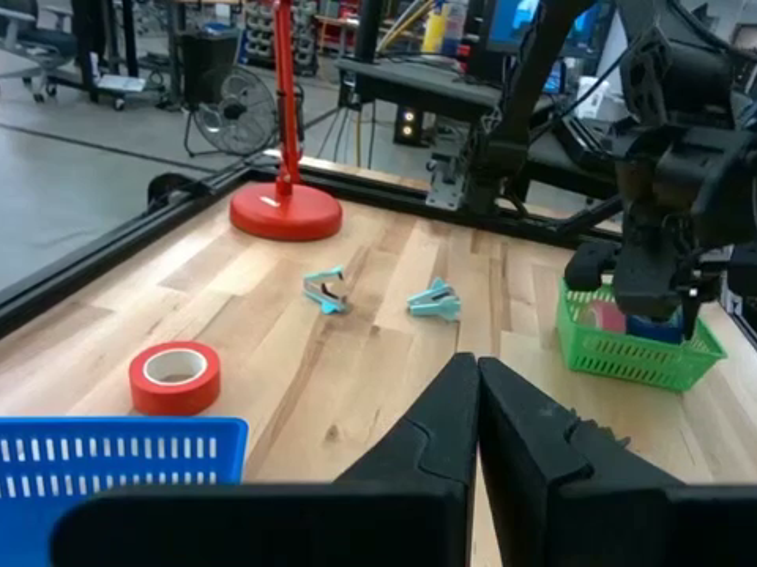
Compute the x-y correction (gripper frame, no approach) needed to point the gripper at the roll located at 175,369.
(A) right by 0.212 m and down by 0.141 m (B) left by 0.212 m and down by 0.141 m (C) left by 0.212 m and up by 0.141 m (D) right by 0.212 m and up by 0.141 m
B
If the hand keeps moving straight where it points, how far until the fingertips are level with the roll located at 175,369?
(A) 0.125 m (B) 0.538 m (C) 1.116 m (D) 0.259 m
D
